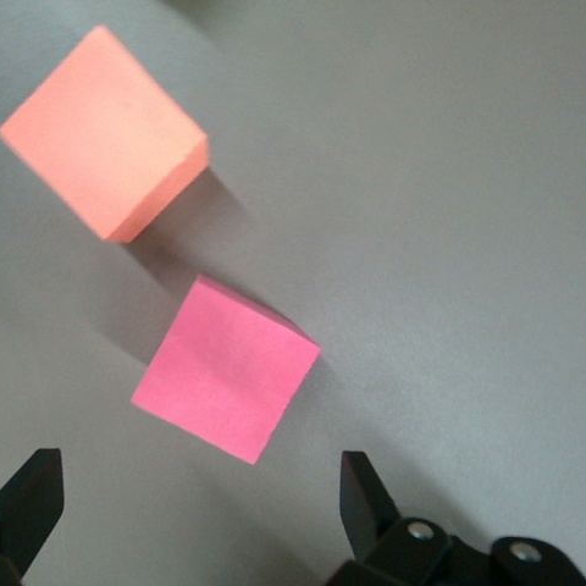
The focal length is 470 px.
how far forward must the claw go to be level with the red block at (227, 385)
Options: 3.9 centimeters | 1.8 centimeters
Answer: 3.9 centimeters
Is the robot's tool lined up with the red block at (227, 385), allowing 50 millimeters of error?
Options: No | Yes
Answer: Yes
